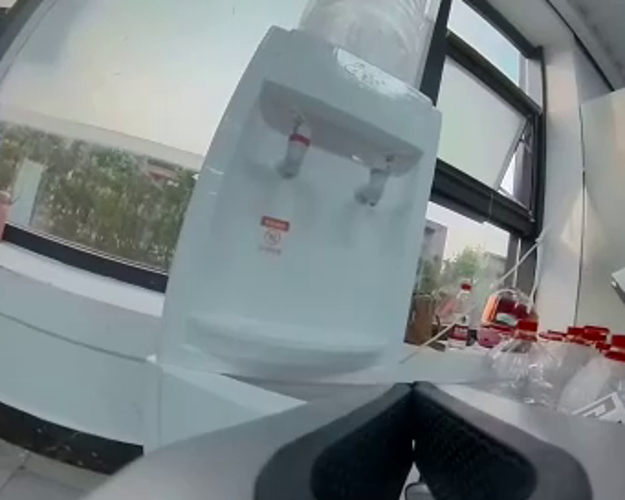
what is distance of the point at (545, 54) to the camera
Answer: 1291 millimeters
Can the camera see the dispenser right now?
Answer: yes
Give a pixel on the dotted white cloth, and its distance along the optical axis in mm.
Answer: not visible
